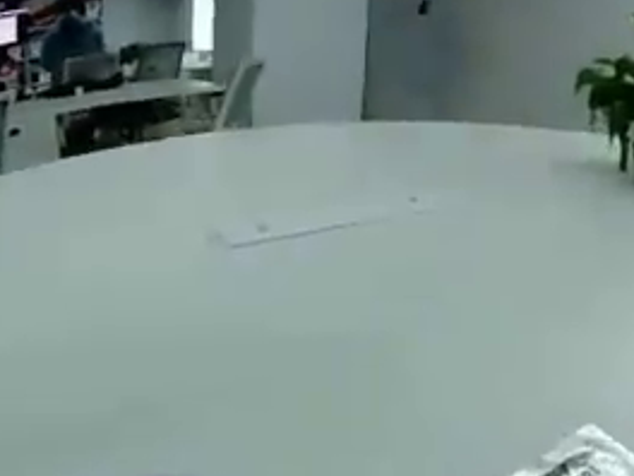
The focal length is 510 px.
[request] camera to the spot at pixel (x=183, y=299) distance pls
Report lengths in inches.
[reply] 14.4
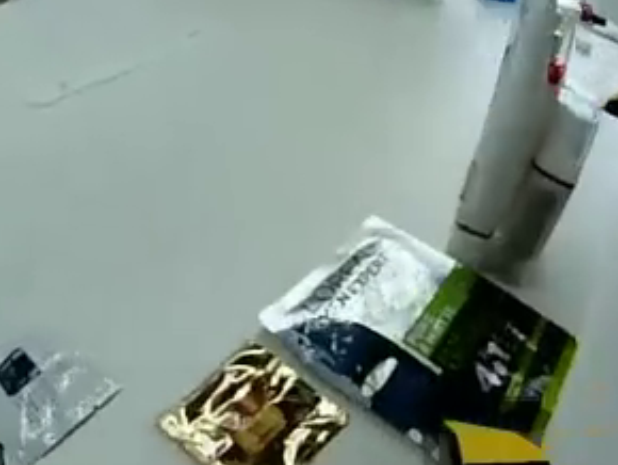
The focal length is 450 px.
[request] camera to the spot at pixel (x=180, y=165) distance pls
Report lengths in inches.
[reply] 12.6
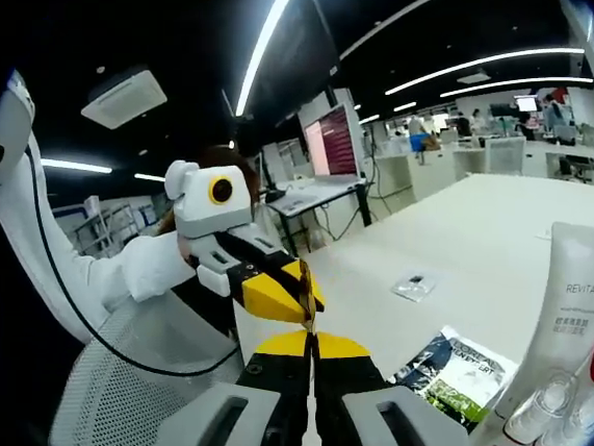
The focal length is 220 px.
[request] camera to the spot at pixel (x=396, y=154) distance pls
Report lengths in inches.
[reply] 114.7
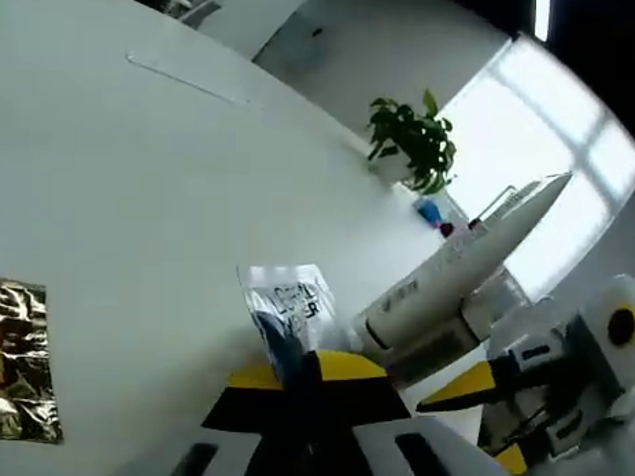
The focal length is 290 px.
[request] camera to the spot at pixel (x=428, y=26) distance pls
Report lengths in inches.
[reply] 87.5
